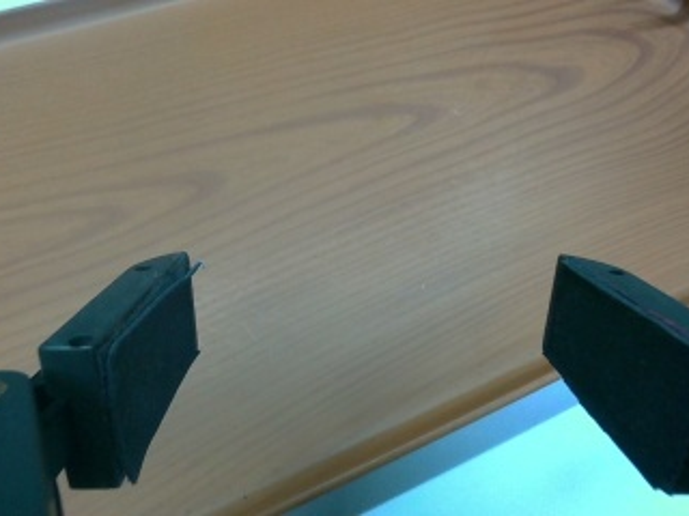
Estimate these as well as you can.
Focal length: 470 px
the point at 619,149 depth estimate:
20.3 cm.
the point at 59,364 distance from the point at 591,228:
18.0 cm.
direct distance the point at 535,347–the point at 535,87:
13.1 cm.
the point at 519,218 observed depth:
18.3 cm.
